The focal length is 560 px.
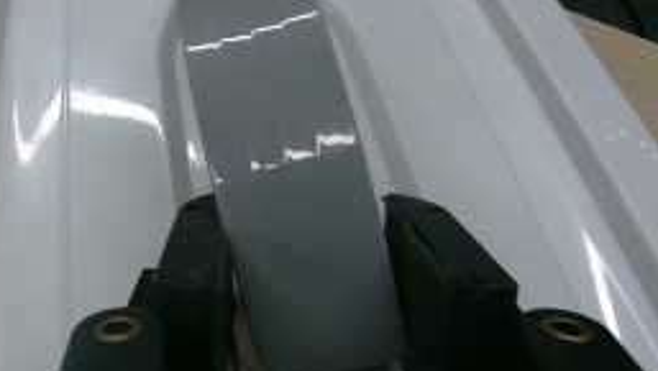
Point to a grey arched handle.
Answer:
[282,152]

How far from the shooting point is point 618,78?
0.356m

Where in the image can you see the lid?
[52,88]

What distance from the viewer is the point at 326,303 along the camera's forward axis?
3.52 inches

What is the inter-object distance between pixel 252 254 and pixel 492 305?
3.7cm

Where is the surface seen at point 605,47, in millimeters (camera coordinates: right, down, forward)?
(169, -85, 370)

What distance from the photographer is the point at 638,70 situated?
36.3 cm

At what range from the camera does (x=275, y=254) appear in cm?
9.0

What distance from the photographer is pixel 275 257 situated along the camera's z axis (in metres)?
0.090

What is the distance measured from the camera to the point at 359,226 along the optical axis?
0.091 metres

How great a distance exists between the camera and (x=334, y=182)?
0.092 meters

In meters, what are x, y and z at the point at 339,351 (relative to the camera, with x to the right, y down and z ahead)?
(0.001, 0.027, 0.089)

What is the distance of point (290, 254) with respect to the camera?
9.0cm
